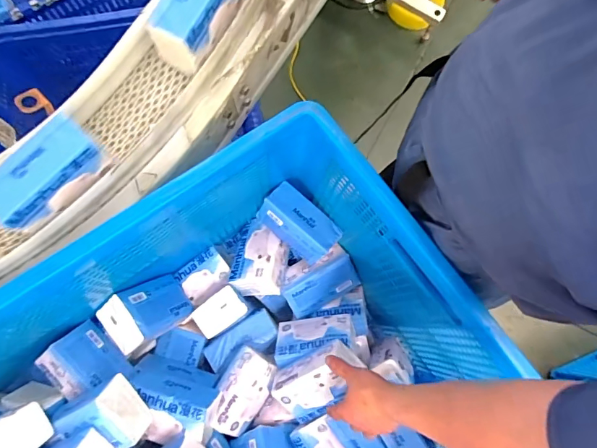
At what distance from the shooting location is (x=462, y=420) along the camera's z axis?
0.405 m

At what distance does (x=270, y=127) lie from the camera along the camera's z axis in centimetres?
52.9

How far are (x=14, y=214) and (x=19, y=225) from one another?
16 mm

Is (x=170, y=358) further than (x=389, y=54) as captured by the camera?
No

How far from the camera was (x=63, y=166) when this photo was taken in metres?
0.503

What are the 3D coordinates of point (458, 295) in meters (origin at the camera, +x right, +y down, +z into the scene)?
(0.197, 0.089, 0.528)

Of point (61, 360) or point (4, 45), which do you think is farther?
point (4, 45)

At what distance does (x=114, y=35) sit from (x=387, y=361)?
1.082 meters

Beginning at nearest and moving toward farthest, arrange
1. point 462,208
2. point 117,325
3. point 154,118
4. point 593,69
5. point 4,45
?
point 593,69 → point 462,208 → point 154,118 → point 117,325 → point 4,45

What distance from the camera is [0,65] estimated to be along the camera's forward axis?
3.862 ft

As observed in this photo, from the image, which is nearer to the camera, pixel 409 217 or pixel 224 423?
pixel 409 217

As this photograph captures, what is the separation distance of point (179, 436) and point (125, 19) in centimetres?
100.5

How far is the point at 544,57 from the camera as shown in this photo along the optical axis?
0.311 m

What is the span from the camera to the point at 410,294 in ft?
2.131

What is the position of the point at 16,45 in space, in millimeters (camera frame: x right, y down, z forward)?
(-743, -469, 1128)

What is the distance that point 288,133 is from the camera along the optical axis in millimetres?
543

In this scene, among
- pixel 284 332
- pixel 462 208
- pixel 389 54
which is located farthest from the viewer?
pixel 389 54

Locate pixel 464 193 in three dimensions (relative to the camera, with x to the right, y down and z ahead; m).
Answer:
(0.160, -0.030, 0.413)

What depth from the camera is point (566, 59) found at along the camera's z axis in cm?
29.0

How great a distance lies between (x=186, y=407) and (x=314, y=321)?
26.0cm

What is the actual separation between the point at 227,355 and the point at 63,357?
0.267 metres

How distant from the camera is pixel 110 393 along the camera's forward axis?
59.7 cm

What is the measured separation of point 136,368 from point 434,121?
61.9 cm
